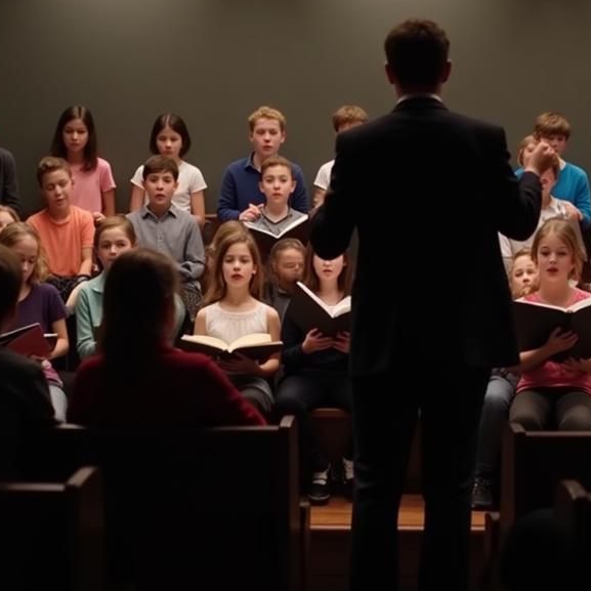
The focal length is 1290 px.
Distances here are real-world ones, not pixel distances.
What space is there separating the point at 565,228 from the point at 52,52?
428cm

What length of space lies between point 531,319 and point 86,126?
379 centimetres

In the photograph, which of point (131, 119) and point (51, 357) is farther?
point (131, 119)

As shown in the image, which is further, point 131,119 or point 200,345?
point 131,119

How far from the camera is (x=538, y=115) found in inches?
312

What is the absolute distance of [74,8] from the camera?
7894 millimetres

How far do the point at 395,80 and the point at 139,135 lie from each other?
16.1ft

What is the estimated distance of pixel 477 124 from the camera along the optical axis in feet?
10.3

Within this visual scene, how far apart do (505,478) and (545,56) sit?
17.6 feet

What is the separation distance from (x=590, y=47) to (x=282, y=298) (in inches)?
134

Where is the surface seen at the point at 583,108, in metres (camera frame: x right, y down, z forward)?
(1.76, -1.14, 7.92)

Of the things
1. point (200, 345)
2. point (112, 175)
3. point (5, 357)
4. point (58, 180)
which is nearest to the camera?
point (5, 357)

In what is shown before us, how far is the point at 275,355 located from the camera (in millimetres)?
4845

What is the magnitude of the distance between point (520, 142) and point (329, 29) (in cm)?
135

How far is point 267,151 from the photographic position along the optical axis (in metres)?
7.00

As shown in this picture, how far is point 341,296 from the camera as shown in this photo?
5175mm

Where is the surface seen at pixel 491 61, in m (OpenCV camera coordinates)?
(1.19, -1.42, 7.91)

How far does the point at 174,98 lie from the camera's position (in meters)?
7.93

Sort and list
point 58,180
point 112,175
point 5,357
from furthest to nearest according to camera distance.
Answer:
point 112,175, point 58,180, point 5,357

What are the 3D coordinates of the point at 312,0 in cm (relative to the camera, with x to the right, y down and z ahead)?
(11, -178, 791)

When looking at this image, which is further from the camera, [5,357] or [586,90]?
[586,90]

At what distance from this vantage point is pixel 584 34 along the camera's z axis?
791 centimetres

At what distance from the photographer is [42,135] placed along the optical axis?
7902mm
